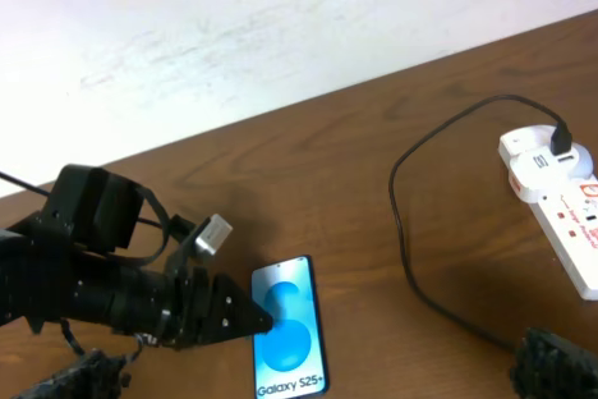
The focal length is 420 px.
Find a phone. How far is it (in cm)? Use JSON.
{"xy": [289, 349], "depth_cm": 42.4}
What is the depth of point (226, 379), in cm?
43.7
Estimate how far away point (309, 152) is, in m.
0.59
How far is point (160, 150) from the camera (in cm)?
70.8
